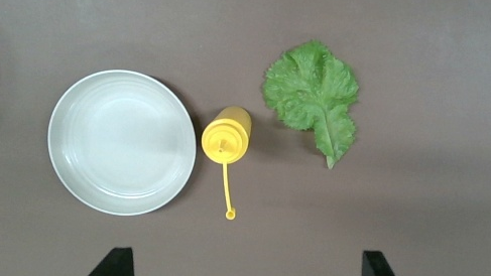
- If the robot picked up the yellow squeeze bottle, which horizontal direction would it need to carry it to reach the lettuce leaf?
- Right.
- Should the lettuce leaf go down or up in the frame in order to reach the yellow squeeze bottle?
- Down.
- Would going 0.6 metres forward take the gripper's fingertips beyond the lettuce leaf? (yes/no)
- Yes.
